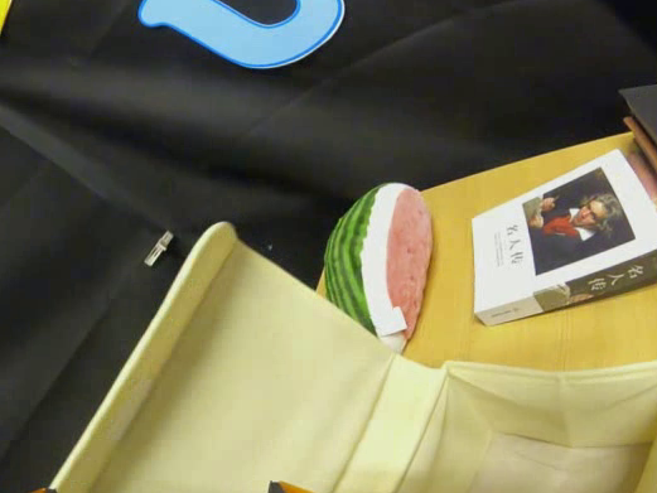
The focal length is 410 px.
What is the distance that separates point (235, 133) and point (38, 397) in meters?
0.82

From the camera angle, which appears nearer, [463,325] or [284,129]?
[463,325]

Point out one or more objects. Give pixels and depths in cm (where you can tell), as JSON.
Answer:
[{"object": "watermelon slice", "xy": [381, 261], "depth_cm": 53.2}, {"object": "white book", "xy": [570, 252]}, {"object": "wooden table", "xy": [593, 334]}]

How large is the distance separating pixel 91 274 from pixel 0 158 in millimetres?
462

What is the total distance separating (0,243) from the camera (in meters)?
0.75

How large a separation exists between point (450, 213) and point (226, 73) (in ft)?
1.70

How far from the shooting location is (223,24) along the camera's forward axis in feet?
2.25

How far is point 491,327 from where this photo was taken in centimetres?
48.5

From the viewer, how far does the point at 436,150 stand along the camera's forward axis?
79.9 centimetres

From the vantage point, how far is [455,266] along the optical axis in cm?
60.8

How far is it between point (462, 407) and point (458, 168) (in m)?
0.63

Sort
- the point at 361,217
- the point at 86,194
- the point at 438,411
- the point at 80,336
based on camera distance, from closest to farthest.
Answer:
the point at 438,411, the point at 361,217, the point at 80,336, the point at 86,194

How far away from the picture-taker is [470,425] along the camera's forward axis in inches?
12.10

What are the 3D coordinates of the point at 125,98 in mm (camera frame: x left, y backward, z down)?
(428, -841, -422)

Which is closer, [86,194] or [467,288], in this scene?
[467,288]

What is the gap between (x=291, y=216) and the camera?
1006 millimetres

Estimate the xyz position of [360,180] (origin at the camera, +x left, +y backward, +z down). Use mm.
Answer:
(-76, -901, -162)

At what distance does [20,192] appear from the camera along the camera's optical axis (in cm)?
83.2
